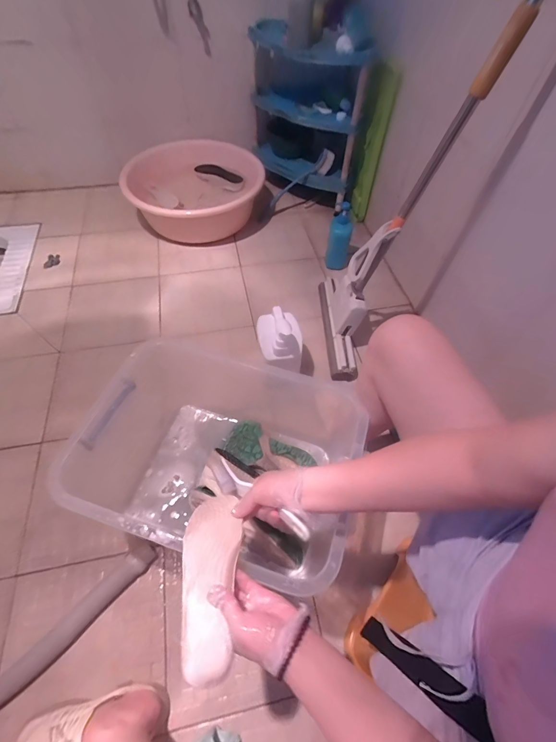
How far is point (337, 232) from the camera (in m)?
1.183
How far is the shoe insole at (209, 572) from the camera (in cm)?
43.5
